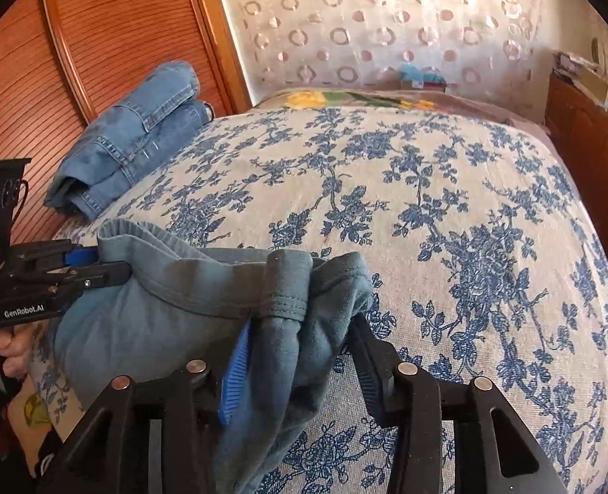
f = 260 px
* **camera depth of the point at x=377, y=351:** 8.3 cm.
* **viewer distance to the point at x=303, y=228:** 18.4 cm.
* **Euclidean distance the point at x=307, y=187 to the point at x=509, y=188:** 18.1 cm.
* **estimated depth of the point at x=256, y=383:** 9.5 cm.
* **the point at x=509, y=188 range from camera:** 17.3 cm.
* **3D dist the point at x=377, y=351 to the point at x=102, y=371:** 16.6 cm.
